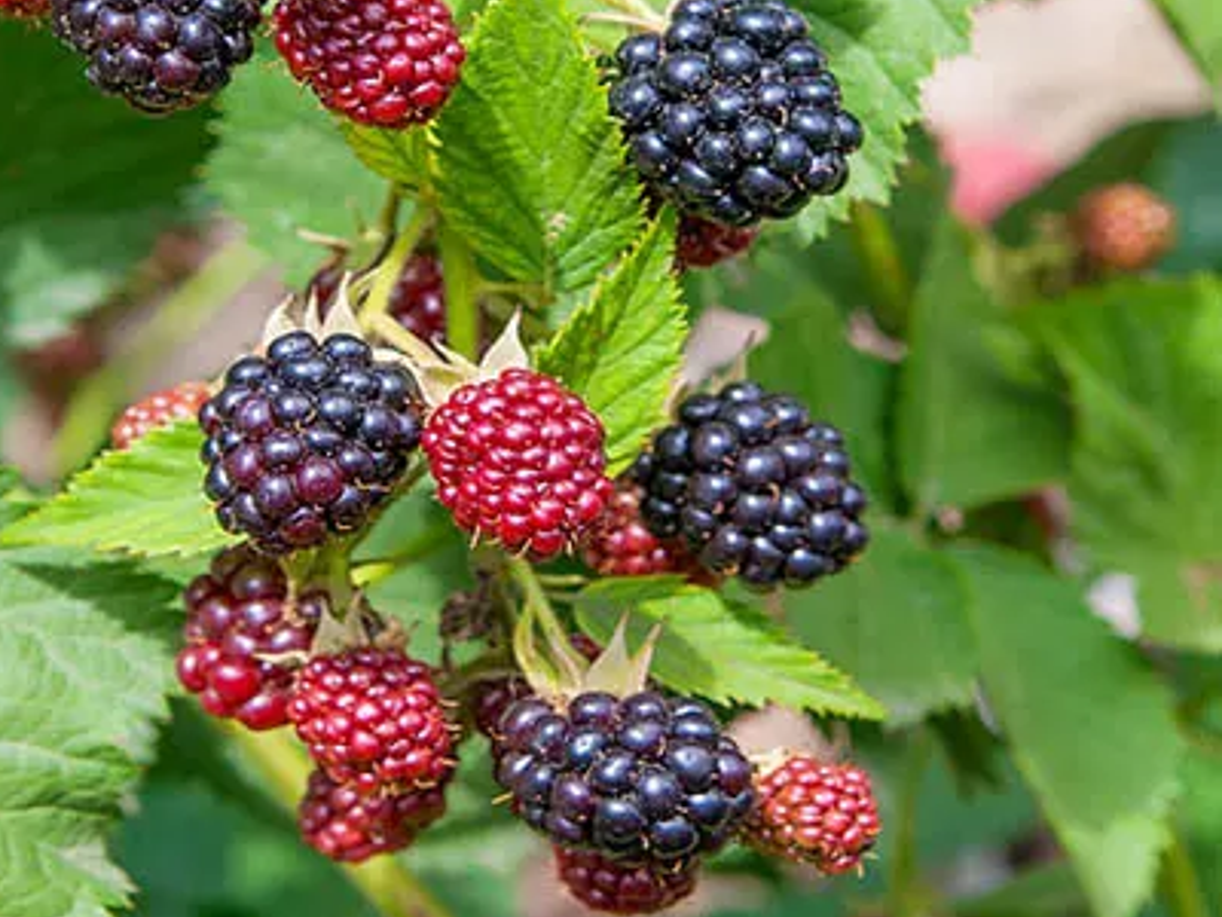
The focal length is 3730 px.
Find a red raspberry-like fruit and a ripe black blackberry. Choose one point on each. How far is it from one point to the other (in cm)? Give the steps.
Red raspberry-like fruit: pixel (374, 47), depth ≈ 34.2 cm
Ripe black blackberry: pixel (624, 774), depth ≈ 34.0 cm
Offset in the image plane ≈ 7.0 cm
Depth offset = 34.2 − 34.0 = 0.2 cm
Distance = √(offset in the image plane² + depth offset²) = √(7.0² + 0.2²) = 7.0 cm
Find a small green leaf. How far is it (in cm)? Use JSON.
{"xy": [536, 139], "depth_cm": 35.3}
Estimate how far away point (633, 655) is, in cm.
36.0
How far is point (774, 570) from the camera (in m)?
0.367
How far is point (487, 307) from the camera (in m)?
0.372
